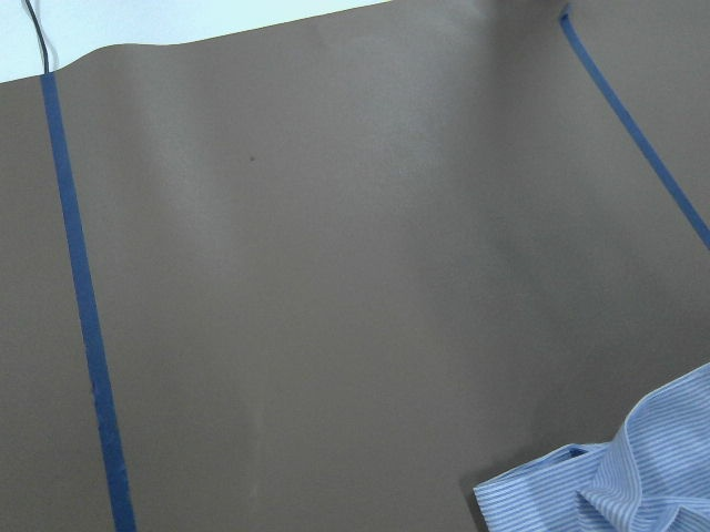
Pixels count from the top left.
shallower of pixel (591, 145) and pixel (271, 422): pixel (271, 422)
camera-to-pixel (342, 478) distance (inches): 11.3
pixel (2, 450) depth value (inches): 11.1
estimated depth of pixel (175, 195) (inches): 13.8
pixel (198, 241) ↔ pixel (537, 416) distance (inches): 9.4
